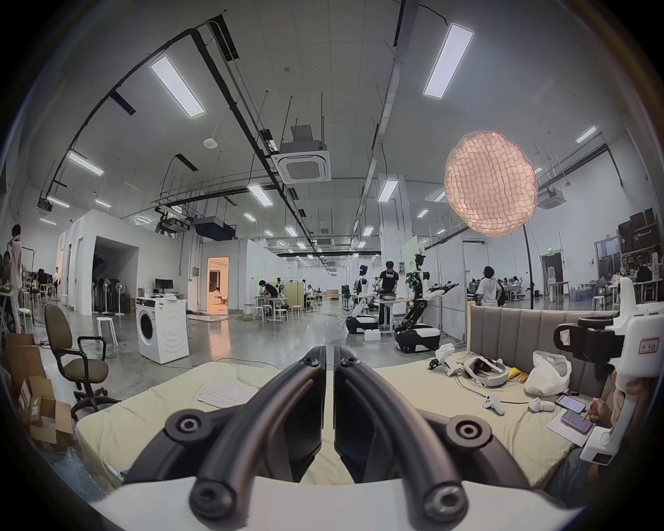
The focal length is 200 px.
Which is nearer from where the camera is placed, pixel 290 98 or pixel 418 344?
pixel 418 344

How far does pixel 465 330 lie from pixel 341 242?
20.892 ft

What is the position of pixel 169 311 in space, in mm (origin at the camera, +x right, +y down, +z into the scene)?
(-2108, 594, 1928)

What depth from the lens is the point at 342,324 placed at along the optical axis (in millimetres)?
5361

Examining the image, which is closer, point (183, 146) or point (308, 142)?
point (308, 142)

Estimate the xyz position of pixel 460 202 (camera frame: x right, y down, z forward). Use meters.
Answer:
(1.104, -0.547, 1.398)

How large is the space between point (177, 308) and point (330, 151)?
5732mm

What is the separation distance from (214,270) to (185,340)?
552.4 cm

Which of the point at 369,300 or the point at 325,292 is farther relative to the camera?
the point at 325,292

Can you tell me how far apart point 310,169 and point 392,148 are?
10.838ft

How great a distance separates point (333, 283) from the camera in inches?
307.74

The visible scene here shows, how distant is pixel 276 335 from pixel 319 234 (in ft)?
17.158

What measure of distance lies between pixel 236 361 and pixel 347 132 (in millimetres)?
5792

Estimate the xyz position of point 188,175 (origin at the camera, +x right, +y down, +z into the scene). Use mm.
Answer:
(-5293, -3352, 5417)

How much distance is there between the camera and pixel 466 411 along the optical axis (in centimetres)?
52.9

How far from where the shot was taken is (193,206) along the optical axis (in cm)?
621.5

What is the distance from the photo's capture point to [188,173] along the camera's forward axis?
5.340m

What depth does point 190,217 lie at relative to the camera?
5923 millimetres

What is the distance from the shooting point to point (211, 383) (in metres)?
0.841

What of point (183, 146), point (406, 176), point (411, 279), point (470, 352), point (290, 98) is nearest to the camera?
point (470, 352)

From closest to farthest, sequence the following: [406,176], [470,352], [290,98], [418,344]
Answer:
[470,352] → [418,344] → [290,98] → [406,176]

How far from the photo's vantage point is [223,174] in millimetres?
5749

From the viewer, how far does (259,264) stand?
731.3 cm
